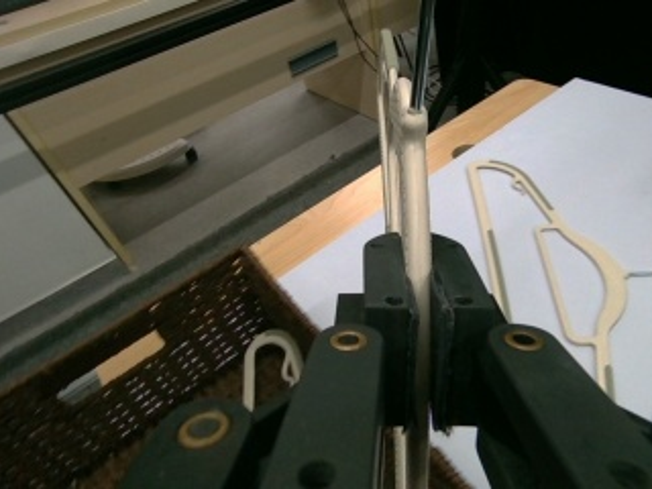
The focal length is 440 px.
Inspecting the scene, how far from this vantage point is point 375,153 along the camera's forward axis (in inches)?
67.99

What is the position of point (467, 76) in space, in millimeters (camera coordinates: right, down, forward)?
(507, -601, 1536)

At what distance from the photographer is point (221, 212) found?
5.447ft

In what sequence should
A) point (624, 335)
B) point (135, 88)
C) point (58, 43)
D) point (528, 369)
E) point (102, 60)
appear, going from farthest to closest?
point (135, 88)
point (58, 43)
point (102, 60)
point (624, 335)
point (528, 369)

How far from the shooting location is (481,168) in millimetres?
573

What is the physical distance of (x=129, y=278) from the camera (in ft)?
4.954

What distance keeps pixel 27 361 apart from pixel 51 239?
0.358m

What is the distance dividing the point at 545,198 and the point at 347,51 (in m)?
1.320

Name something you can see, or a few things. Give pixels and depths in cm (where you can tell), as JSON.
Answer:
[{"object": "hanger", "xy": [412, 174]}, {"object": "white hook", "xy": [251, 365], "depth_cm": 41.7}]

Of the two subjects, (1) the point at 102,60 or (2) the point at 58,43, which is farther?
(2) the point at 58,43

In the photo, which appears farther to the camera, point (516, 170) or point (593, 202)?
point (516, 170)

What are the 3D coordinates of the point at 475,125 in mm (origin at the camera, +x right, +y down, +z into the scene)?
(237, -188, 680)

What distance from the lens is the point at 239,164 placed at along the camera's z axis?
187.8 centimetres

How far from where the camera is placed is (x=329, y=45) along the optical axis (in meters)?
1.579

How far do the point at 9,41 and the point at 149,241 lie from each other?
0.715m

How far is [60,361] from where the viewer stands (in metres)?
0.332

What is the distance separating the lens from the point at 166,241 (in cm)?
161.1

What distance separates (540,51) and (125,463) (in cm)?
142.5
